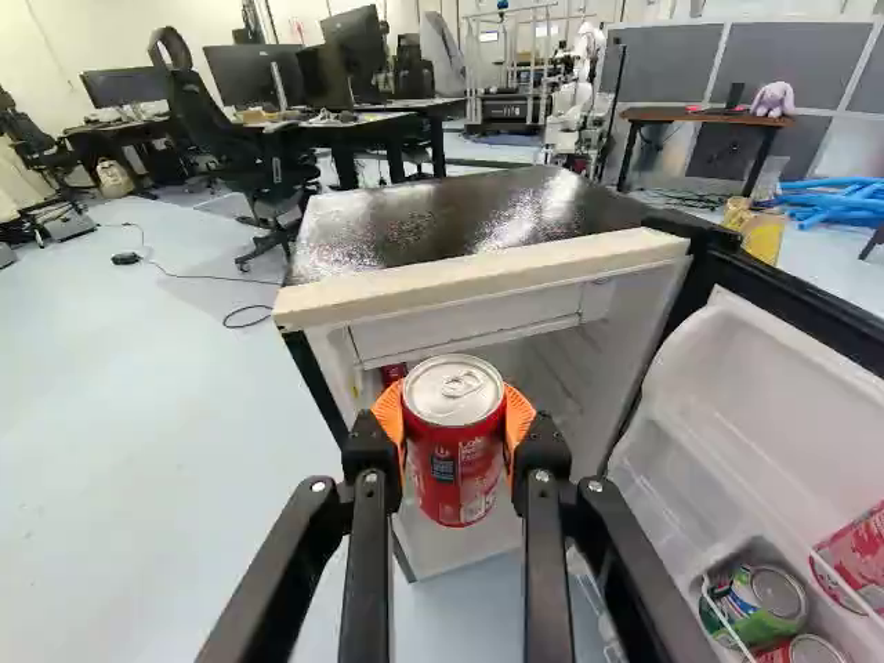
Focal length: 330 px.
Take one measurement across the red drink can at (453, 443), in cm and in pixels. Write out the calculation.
Physical size ≈ 9.5 cm
Endpoints: (453, 354), (453, 526)
Size in the image = 526 - 354 = 172 px
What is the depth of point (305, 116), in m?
1.993
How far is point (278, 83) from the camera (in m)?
2.263
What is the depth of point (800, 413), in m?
0.294
